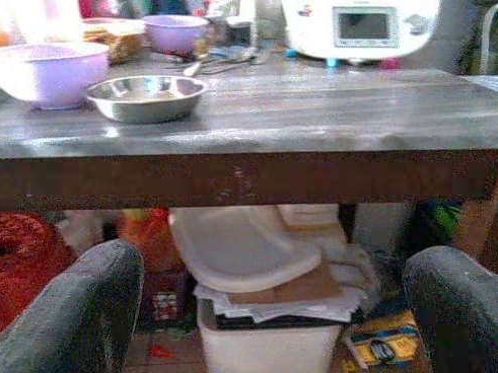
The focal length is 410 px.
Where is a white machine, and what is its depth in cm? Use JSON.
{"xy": [328, 29], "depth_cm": 76.0}
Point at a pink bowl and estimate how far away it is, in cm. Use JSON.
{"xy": [49, 76], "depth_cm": 47.0}
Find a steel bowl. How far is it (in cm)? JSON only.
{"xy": [116, 105], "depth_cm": 44.4}
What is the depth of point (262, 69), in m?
0.742
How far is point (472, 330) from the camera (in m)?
0.072
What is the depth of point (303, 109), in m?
0.505
